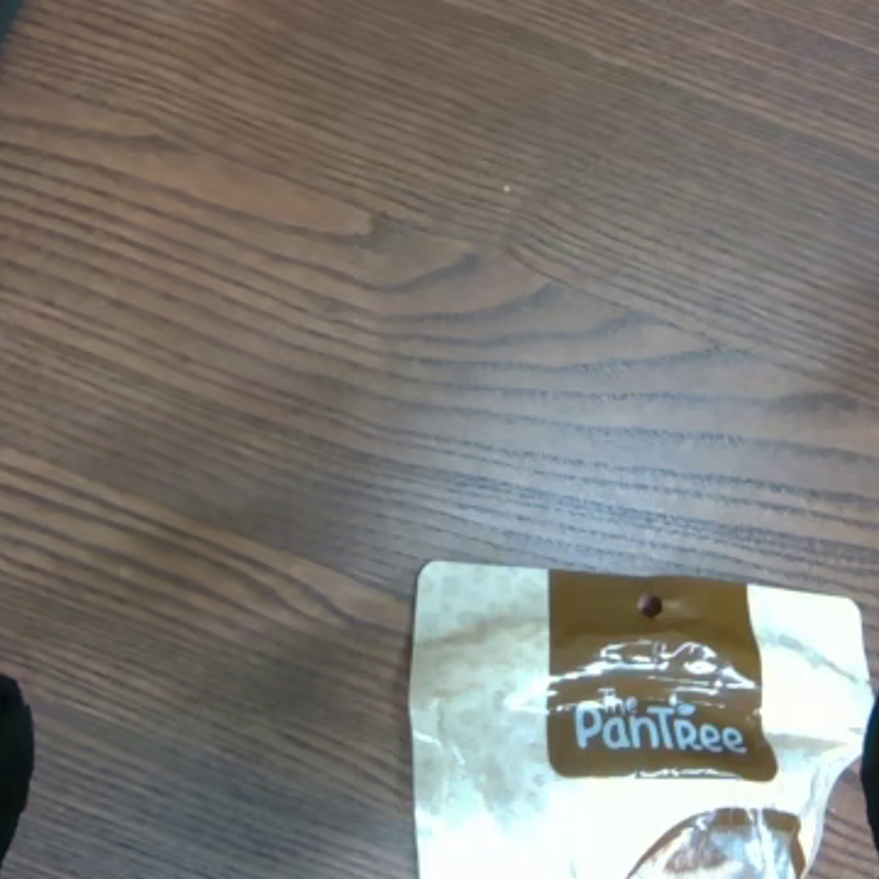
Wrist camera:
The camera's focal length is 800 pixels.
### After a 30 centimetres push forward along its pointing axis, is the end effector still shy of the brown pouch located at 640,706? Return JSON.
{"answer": false}

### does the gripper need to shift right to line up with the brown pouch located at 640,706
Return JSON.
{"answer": true}

